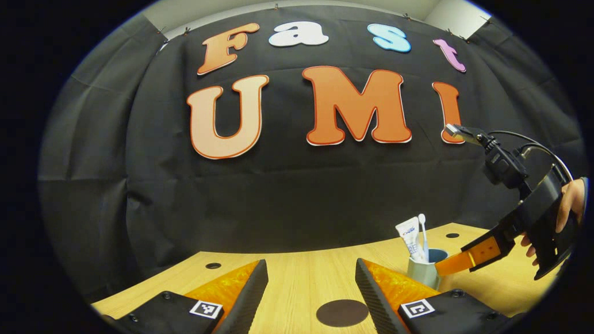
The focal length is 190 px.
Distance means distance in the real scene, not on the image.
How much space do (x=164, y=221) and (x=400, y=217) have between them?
0.913 m

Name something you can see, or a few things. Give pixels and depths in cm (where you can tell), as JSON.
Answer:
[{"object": "cup", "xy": [424, 268]}, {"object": "coaster", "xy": [341, 313], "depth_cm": 23.9}]

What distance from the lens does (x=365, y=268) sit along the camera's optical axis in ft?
0.359

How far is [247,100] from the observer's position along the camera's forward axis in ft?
1.980

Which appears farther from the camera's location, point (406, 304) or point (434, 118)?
point (434, 118)

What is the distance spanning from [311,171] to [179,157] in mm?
510

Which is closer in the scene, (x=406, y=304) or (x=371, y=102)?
(x=406, y=304)

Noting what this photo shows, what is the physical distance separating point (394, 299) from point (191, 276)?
594 millimetres

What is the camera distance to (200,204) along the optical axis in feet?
1.994

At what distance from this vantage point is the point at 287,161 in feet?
1.969

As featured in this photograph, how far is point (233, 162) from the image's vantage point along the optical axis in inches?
23.87

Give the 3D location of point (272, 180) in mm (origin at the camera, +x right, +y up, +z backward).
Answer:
(-80, -51, -602)

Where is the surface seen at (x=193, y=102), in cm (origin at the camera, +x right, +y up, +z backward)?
(-41.9, 30.5, -61.7)

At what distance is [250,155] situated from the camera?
0.603 metres

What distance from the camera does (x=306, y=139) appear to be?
596 mm

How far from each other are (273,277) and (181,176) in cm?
52.1

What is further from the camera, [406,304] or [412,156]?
[412,156]

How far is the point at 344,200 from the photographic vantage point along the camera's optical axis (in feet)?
1.968
